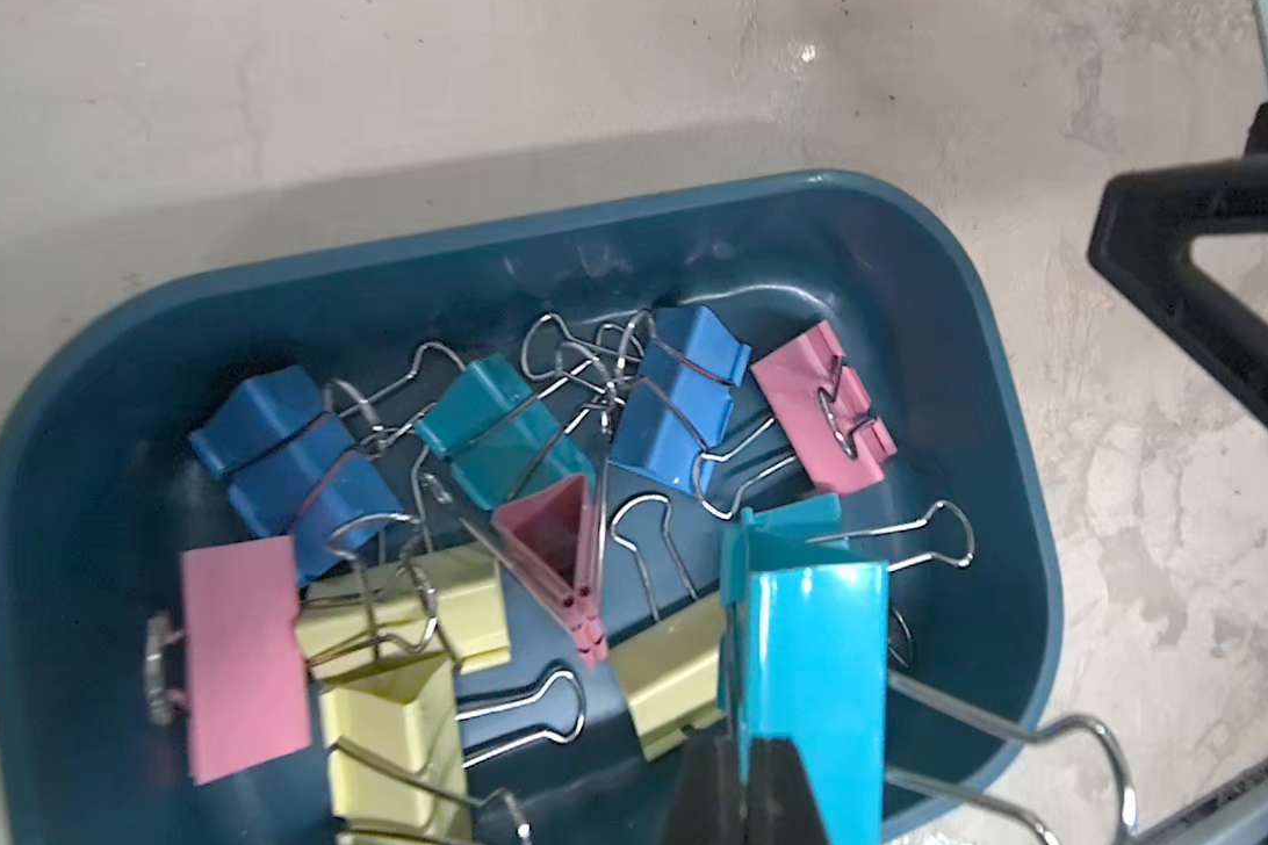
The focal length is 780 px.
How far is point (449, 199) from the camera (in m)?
0.248
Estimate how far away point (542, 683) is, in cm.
23.2
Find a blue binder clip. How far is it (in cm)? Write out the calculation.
Position in the image: (697, 358)
Endpoints: (643, 474), (702, 307)
Size in pixels = sqrt((702 - 643)^2 + (474 - 307)^2) = 177 px
True size: about 5.3 cm
Distance from the camera = focal length * true size / size in pixels = 780 * 5.3 / 177 = 23.4 cm
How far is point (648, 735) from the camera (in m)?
0.230
